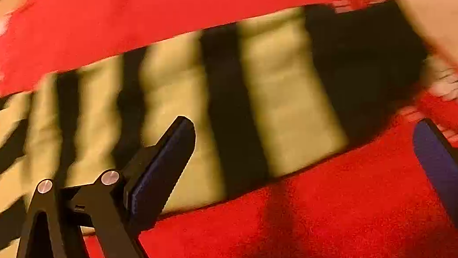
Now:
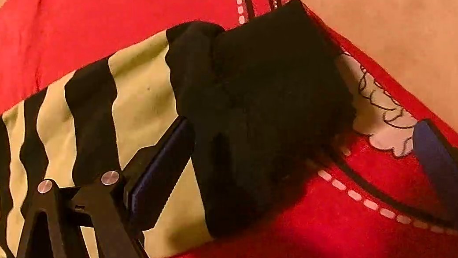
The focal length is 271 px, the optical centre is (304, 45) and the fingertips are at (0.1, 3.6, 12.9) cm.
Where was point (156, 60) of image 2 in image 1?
[286, 28]
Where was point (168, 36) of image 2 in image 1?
[303, 11]
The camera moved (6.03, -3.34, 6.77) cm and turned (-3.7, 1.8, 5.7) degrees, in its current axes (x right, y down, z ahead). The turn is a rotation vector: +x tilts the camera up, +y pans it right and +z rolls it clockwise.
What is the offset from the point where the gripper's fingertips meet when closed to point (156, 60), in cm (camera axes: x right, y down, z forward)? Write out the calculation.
Match in image 1: (286, 28)
Lens distortion: too large to triangulate
Depth by eye ≈ 13.5 cm
Right of the camera ≈ -8.2 cm
Down from the camera ≈ 0.8 cm
From the fingertips = (right, down, depth) − fingertips = (-8.2, 0.8, 13.5) − (0.1, 3.6, 12.9) = (-8.3, -2.8, 0.6) cm
Would closing now pinch that exact spot? no
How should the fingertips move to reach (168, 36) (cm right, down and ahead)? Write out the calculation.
Match in image 1: (303, 11)
Lens distortion: too large to triangulate
Depth by eye ≈ 13.7 cm
Right of the camera ≈ -7.6 cm
Down from the camera ≈ -0.5 cm
From the fingertips = (right, down, depth) − fingertips = (-7.6, -0.5, 13.7) − (0.1, 3.6, 12.9) = (-7.7, -4.1, 0.8) cm
Would closing now pinch that exact spot? no
